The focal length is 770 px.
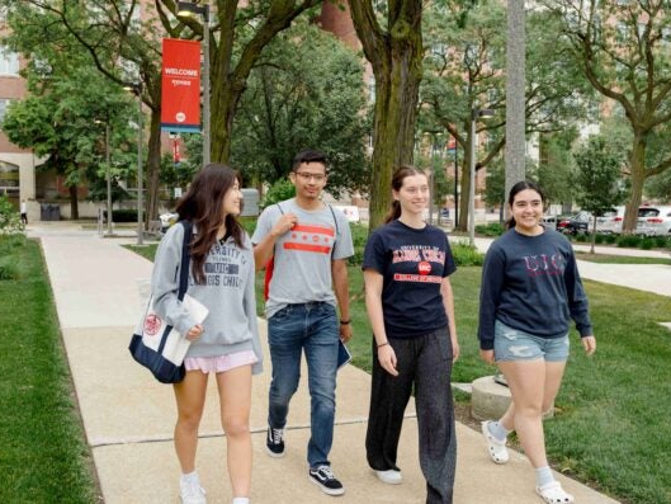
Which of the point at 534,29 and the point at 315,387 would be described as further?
the point at 534,29

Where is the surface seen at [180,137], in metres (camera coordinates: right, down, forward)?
(-9.18, -6.77, 45.59)

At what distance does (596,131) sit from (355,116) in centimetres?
4223

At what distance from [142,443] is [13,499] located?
1.06 metres

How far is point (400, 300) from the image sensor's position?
3983 millimetres

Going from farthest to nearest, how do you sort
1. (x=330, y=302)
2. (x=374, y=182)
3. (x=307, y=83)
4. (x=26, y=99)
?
(x=26, y=99) > (x=307, y=83) > (x=374, y=182) > (x=330, y=302)

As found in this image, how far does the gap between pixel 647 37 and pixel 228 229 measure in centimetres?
2946

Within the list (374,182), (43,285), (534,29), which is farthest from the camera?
(534,29)

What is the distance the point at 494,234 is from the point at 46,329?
101 feet

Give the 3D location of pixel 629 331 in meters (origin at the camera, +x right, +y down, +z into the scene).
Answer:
(3.81, 1.03, 9.86)

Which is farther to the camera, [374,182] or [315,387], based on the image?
[374,182]

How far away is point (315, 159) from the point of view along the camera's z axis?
4370 millimetres

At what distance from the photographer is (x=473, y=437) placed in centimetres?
531

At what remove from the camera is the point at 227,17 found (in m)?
18.1

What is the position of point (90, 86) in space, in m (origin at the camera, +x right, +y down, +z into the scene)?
(-9.86, -6.64, 31.02)

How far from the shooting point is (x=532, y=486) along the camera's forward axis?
4354mm

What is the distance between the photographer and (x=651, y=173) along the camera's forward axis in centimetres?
3245

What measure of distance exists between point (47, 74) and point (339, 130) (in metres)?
14.4

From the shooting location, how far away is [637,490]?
427cm

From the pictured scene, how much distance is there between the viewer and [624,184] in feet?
103

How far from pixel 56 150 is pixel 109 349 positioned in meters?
44.1

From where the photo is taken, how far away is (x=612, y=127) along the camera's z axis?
57.0m

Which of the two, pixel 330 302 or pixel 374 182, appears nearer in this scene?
pixel 330 302
